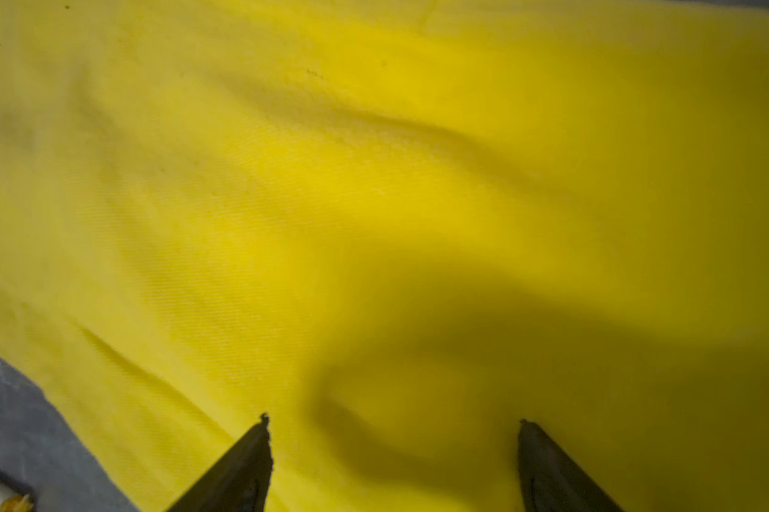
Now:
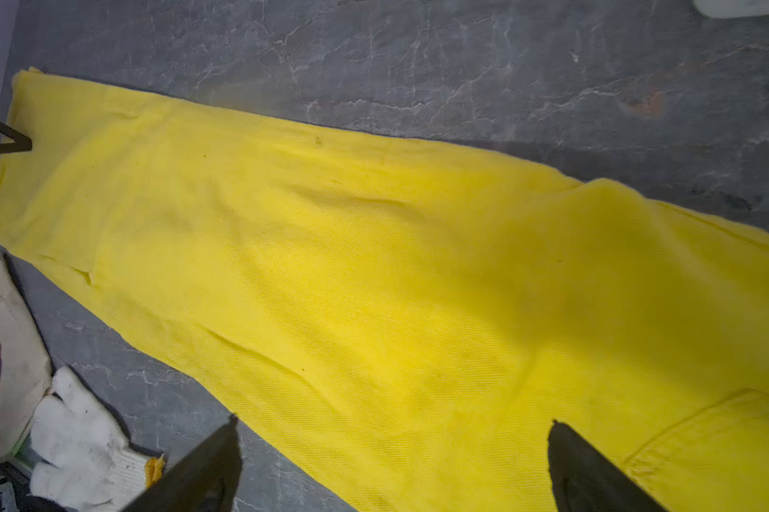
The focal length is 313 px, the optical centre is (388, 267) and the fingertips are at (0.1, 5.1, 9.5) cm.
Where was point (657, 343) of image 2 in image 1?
out of view
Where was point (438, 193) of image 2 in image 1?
[553, 116]
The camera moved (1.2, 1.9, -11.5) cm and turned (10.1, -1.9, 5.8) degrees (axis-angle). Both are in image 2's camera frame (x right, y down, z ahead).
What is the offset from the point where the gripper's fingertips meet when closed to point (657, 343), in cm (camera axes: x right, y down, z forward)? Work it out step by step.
In image 1: out of view, so can't triangulate
Depth by eye ≈ 14.9 cm
Right of the camera ≈ 12.8 cm
Down from the camera ≈ 3.4 cm
Offset = (right, down, depth) − fingertips = (12.8, 3.4, 14.9) − (0.1, 5.1, 9.5) = (12.7, -1.7, 5.4) cm
Between the fingers? no
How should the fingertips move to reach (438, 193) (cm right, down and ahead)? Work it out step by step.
In image 1: (553, 116)
Lens distortion: small
Without the rotation = (553, 116) rotated by (-10.1, 1.9, -5.8) degrees = (542, 162)
Shift in x = 542 − 438 = 104 px
Pixels from centre = 542 − 388 = 154 px
Depth = (focal length × move right − pixels from centre × move ahead) / shift = (313 × 1.2 − 154 × (-11.5)) / 104 = (375.6 − (-1771)) / 104 = 2146.6 / 104 = 20.6 cm
Right of the camera ≈ 3.3 cm
Down from the camera ≈ -4.6 cm
Offset = (right, down, depth) − fingertips = (3.3, -4.6, 20.6) − (0.1, 5.1, 9.5) = (3.2, -9.7, 11.1) cm
Between the fingers? no
